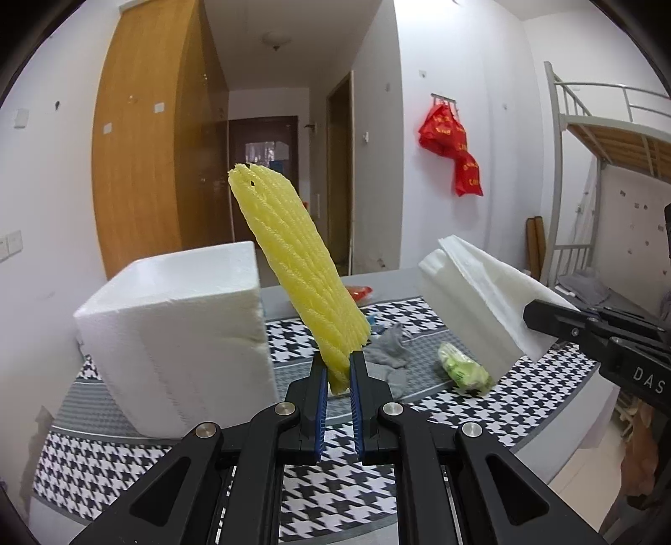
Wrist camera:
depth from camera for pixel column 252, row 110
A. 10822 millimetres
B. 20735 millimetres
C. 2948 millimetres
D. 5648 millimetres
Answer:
C
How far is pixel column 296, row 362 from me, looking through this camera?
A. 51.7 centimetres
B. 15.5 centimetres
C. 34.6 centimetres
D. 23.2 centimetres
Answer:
C
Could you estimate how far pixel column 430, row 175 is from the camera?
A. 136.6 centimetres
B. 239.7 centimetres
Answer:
A
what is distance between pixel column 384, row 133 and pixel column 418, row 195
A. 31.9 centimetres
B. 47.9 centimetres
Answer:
B
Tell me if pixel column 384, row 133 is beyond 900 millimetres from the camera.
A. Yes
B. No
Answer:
A
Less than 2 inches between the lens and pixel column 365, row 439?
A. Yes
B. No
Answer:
B
